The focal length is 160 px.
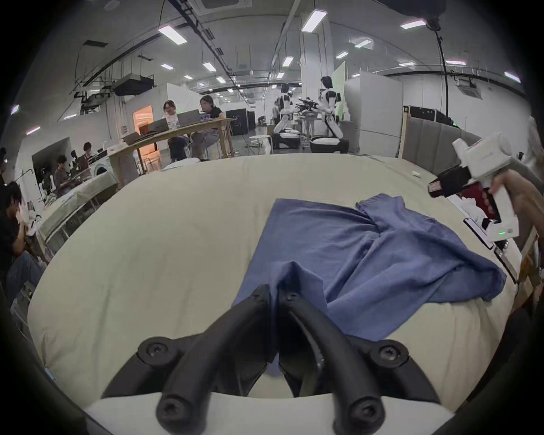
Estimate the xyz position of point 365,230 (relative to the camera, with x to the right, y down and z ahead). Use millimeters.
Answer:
(190, 26, 295)

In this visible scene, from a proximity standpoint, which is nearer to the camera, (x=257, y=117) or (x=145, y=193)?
(x=145, y=193)

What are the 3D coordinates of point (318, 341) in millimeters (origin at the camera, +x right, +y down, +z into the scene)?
(23, 61, 62)

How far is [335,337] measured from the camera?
0.201ft

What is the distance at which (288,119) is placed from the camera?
3.158 meters

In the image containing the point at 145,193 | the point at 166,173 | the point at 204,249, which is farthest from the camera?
the point at 166,173

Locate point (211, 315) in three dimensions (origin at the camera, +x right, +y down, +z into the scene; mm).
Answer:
(-81, 128, 178)

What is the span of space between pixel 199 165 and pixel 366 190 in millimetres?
845

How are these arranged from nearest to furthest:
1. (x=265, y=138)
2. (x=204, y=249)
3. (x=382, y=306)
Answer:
(x=382, y=306), (x=204, y=249), (x=265, y=138)

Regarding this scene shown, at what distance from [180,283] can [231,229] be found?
0.152 m

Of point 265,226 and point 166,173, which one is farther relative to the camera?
point 166,173

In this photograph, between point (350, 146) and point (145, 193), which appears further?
point (350, 146)

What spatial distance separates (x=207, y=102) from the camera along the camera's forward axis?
1.778m

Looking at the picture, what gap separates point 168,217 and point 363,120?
3.321m

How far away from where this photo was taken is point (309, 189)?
1.569 feet

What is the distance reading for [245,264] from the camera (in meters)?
0.251

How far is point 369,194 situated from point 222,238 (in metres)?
0.437

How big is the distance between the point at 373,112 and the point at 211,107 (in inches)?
110.78

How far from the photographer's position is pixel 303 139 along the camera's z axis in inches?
138.54

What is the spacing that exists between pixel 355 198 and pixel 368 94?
3.117 meters

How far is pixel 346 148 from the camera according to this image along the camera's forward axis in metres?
2.568

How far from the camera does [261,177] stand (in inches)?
22.64

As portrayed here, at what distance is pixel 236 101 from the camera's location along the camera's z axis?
21.617ft
